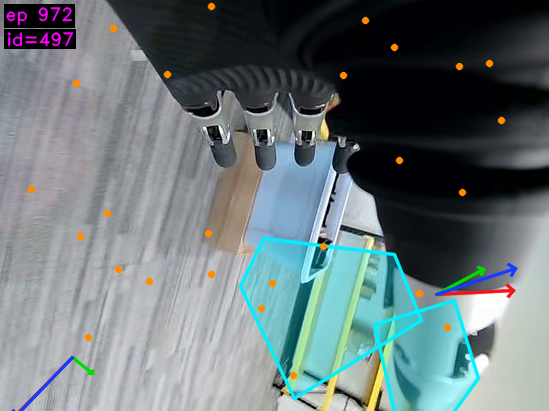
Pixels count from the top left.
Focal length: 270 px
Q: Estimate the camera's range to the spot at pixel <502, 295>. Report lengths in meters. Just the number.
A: 0.061
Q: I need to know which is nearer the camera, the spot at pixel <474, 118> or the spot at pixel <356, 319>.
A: spot at pixel <474, 118>
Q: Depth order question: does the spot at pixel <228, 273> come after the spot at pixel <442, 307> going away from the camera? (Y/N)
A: Y
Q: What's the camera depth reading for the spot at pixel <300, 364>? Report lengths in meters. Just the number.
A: 1.729
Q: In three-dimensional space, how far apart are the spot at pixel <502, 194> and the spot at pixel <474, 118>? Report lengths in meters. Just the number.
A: 0.015
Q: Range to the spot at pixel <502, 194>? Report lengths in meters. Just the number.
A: 0.050
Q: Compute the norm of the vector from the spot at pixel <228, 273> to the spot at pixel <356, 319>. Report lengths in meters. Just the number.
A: 1.118
